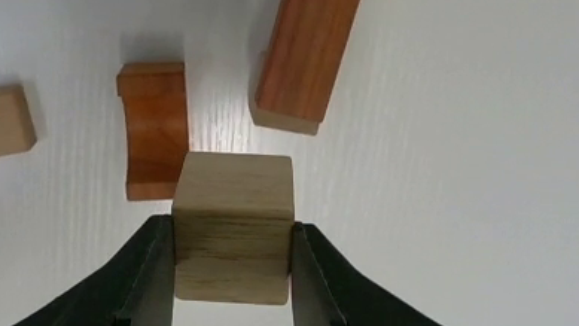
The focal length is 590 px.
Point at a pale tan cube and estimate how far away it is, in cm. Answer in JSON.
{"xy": [232, 209], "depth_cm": 14.0}
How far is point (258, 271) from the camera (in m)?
0.147
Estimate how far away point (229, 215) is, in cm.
14.0
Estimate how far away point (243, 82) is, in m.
0.289
